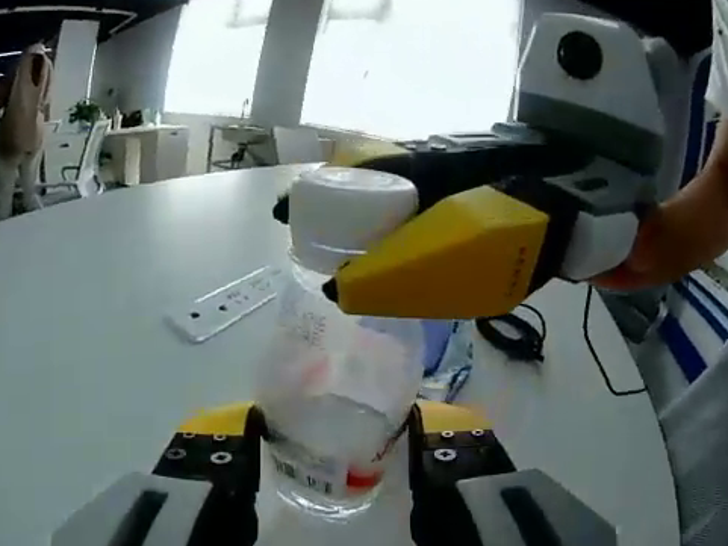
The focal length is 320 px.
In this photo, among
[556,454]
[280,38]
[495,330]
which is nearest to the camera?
[556,454]

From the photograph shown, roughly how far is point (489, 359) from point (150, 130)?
3.32m

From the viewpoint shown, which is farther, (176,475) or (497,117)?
(497,117)

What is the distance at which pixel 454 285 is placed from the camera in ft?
0.21

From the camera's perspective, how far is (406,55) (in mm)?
2142

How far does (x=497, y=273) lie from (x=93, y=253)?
0.51 m

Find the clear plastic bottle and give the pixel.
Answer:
(338,406)

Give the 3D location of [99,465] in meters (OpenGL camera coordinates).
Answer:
(-0.173, -0.133, -0.127)

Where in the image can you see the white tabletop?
(38, 345)

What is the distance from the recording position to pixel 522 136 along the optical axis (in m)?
0.12

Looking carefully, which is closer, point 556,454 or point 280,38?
point 556,454

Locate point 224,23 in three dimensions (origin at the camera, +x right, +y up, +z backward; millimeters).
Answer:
(-1527, 2891, -2567)

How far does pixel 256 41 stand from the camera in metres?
2.54

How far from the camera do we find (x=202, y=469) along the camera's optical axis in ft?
0.21

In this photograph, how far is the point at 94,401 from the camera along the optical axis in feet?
0.55

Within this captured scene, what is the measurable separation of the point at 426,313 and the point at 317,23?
3.19 metres

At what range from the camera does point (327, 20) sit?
7.351 ft

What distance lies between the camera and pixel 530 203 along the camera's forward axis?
70mm

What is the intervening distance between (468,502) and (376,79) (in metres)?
2.80
